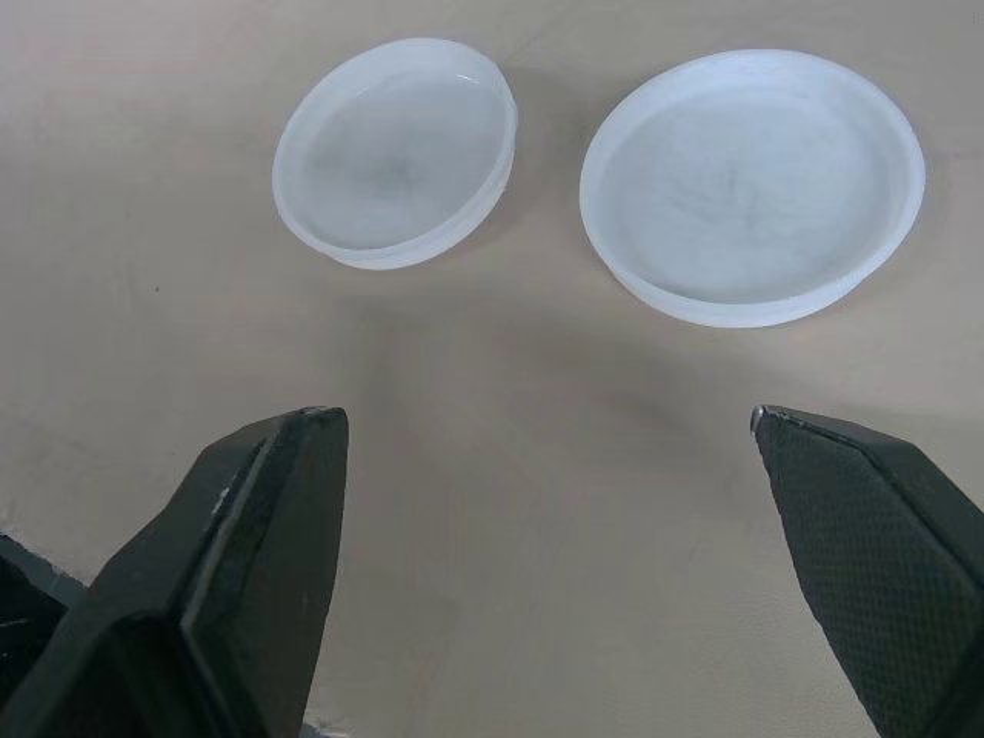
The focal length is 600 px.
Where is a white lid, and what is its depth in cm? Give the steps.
Position in the image: (754, 180)
Edge pixels: (628, 288), (869, 83)
Apparent size = √((869 − 628)² + (288 − 83)²) = 316 px
Real size ≈ 6.4 cm
Depth = focal length × real size ÷ apparent size = 600 × 6.4 ÷ 316 = 12.2 cm
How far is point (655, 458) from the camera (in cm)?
11.3
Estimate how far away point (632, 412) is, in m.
0.119
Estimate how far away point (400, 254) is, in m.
0.141
